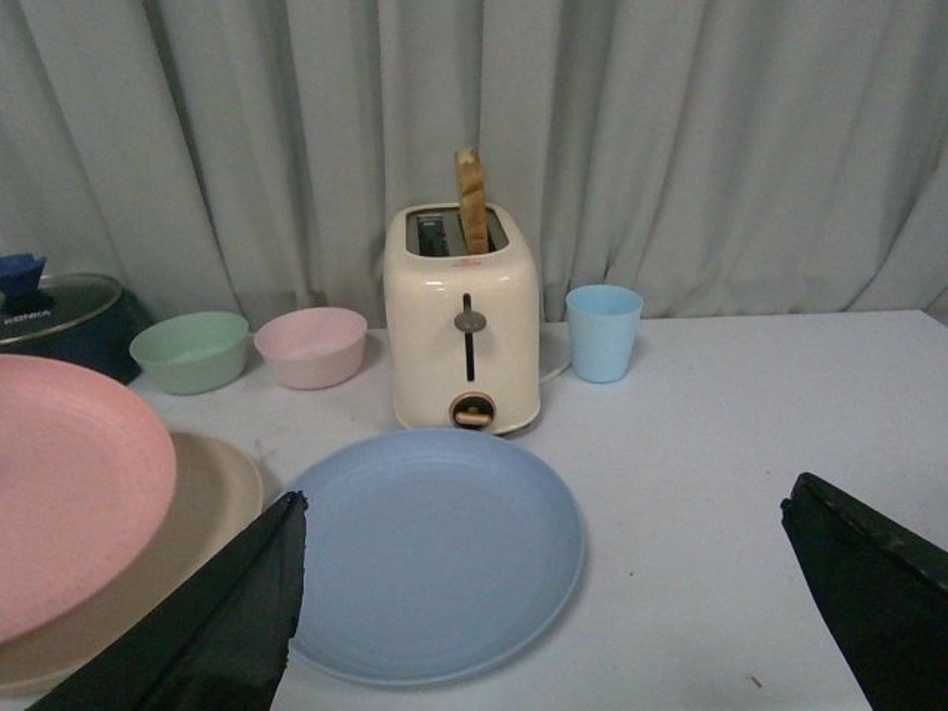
Comparing the beige plate seen at (218, 495) with the blue plate seen at (446, 532), the object farther away from the gripper's fingertips is the beige plate.
Taking the blue plate seen at (446, 532) as reference, the pink plate seen at (86, 452) appears on the left side in the photo.
